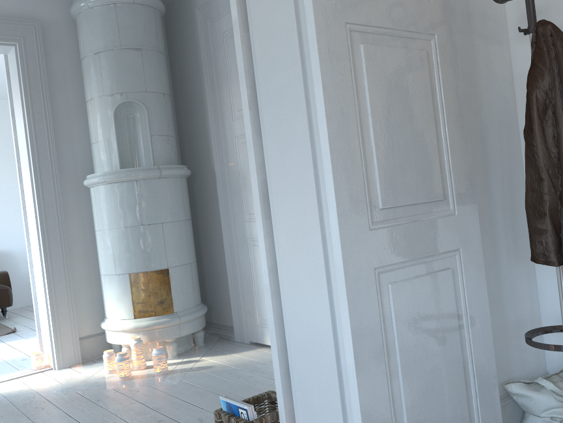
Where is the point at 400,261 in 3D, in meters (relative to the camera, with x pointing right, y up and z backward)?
(0.36, -0.15, -1.76)

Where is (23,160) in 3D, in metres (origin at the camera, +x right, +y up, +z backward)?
(-1.87, 0.37, -4.15)

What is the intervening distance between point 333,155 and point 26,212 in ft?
11.1

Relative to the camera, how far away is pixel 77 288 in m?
4.23

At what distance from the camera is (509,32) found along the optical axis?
236cm

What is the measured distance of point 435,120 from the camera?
1.92 meters

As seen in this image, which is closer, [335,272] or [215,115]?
[335,272]

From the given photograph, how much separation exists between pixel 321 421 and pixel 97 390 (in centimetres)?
213

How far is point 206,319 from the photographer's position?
4754mm

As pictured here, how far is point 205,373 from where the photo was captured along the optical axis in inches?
140

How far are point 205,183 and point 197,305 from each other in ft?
3.17

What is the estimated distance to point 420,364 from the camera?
70.2 inches

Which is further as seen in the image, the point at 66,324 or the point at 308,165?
the point at 66,324

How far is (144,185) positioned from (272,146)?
2308mm

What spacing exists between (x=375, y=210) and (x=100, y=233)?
2796mm

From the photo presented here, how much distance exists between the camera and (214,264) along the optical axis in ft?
15.0

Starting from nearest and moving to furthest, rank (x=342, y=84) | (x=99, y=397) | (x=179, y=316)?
1. (x=342, y=84)
2. (x=99, y=397)
3. (x=179, y=316)

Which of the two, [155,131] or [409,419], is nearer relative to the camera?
[409,419]

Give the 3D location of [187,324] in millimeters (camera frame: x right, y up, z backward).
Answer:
(-660, -797, -4054)

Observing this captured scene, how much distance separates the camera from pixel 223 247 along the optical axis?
443 cm

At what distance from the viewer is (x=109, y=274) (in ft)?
13.1

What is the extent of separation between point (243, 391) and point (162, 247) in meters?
1.28

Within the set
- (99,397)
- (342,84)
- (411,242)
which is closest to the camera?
(342,84)
